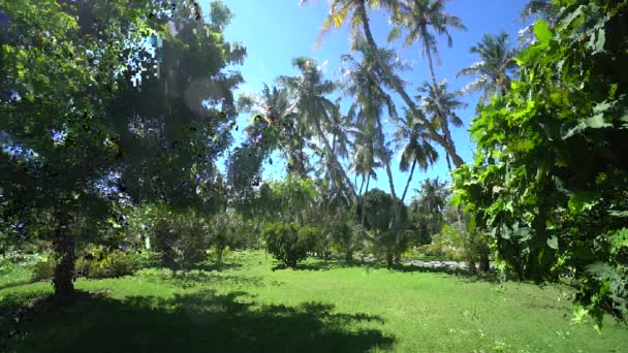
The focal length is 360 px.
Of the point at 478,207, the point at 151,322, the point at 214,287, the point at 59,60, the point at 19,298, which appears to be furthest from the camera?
the point at 214,287

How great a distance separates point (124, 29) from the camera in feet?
21.5

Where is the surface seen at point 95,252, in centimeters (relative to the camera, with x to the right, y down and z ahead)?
(-384, 133, 638)

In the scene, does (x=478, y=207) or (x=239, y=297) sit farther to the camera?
(x=239, y=297)

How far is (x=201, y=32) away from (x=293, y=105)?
23537 mm

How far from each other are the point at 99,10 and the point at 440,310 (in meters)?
11.7

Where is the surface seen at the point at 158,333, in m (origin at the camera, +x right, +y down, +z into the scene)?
(-3.41, 3.45, 7.95)

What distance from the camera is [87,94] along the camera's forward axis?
235 inches

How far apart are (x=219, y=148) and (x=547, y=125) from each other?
7.77m

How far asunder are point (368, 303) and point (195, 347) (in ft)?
20.9

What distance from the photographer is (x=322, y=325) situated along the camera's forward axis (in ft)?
29.0

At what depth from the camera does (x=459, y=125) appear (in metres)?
33.8

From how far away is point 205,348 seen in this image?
7.05 metres

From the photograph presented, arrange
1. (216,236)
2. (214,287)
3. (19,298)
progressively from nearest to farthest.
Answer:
(19,298)
(214,287)
(216,236)

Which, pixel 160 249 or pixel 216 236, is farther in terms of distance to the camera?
pixel 216 236

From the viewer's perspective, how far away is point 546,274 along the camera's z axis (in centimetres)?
234

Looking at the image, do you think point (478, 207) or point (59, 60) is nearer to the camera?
point (478, 207)

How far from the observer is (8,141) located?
595cm

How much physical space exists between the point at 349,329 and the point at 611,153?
24.9 feet

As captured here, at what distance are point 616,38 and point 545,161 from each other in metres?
0.82

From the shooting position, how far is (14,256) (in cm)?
634

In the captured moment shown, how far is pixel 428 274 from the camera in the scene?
20.5 meters

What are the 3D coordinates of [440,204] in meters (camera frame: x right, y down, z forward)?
(22.70, 5.09, 65.06)
